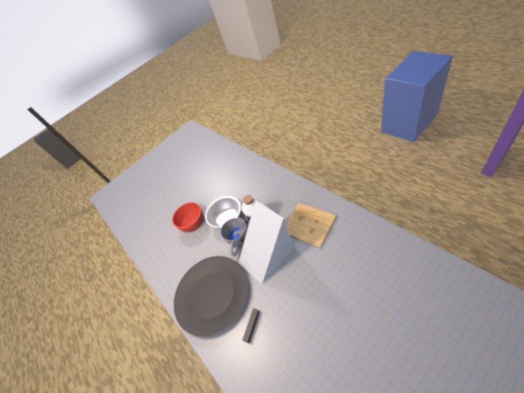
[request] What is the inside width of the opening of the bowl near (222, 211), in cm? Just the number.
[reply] 12.2
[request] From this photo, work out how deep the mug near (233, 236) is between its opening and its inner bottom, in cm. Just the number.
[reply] 6.3
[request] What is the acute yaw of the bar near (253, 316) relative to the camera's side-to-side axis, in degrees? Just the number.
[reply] 70
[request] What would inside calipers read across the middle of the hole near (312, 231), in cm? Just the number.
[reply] 1.9
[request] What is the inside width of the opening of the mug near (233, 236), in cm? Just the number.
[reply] 8.1
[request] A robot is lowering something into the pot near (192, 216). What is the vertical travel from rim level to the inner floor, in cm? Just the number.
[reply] 4.4
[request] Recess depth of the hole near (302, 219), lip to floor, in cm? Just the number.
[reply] 0.5
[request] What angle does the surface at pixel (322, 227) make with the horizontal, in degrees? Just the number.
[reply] 1
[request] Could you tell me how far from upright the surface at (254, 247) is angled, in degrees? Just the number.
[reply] 42
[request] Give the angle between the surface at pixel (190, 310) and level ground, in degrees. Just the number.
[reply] 17
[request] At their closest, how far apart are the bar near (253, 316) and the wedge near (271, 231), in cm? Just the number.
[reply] 7.2
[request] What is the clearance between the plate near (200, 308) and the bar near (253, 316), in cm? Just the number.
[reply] 2.7
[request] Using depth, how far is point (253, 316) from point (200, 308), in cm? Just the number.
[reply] 17.1
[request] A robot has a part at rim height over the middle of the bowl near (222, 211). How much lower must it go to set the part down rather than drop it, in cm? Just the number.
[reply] 3.5
